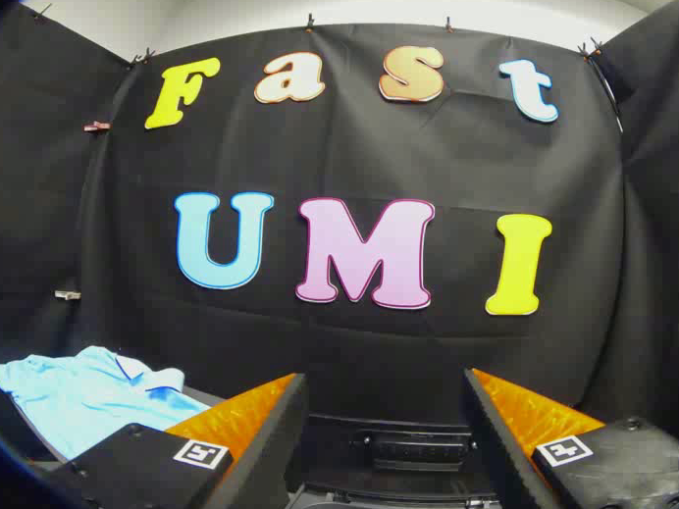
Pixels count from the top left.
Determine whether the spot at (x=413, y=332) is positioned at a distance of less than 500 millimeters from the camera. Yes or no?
No.

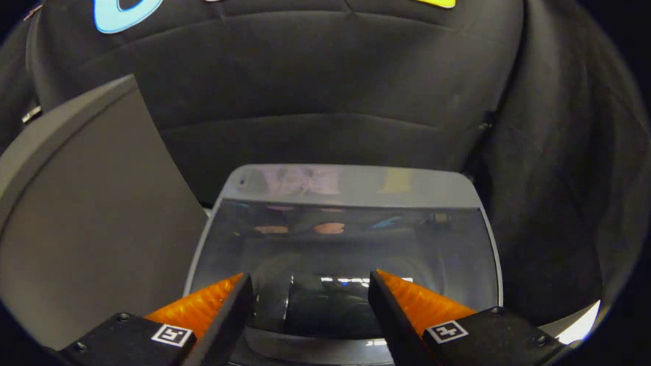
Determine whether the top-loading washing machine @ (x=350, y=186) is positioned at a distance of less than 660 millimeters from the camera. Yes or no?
Yes.

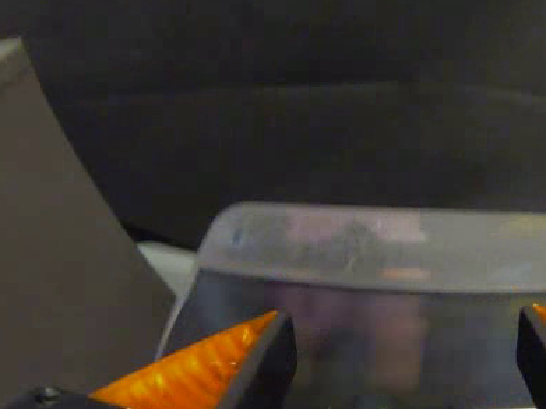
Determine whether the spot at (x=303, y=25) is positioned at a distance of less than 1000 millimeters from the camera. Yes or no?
Yes.

